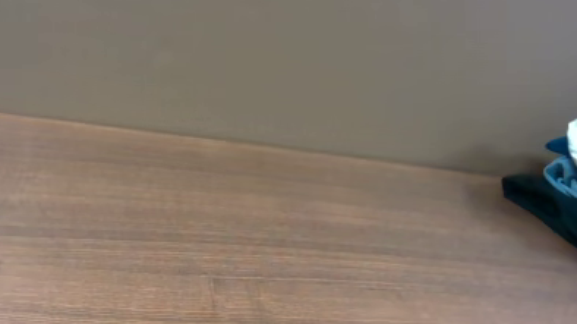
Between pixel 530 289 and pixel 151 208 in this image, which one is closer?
pixel 151 208

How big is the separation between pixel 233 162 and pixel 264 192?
7.3 cm

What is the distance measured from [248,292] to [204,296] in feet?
0.121

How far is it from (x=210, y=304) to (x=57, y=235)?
0.143m

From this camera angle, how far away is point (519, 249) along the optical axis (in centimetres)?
56.8

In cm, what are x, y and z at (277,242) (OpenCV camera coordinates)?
(-1.2, 7.7, 45.2)

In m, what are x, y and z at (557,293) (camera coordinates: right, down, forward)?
(0.266, 0.133, 0.502)

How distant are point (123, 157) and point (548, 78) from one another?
1.891ft

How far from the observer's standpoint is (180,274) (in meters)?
0.373

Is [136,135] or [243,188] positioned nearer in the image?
[243,188]

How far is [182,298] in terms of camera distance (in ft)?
1.144

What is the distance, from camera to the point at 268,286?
1.279 feet

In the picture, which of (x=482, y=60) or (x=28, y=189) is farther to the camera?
(x=482, y=60)

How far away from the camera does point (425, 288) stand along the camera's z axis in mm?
449

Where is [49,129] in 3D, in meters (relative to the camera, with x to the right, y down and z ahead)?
(-0.285, -0.039, 0.537)

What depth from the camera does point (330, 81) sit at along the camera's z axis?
24.86 inches

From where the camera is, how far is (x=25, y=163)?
45.8cm

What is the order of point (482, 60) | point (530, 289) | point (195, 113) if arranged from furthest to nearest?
point (482, 60) → point (195, 113) → point (530, 289)

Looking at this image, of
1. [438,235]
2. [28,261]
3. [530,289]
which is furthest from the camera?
[438,235]

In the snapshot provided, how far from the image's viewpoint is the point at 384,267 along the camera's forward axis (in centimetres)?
46.2

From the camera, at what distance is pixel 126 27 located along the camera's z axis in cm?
54.0

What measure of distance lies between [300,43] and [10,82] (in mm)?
354

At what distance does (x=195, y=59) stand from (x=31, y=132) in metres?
0.212
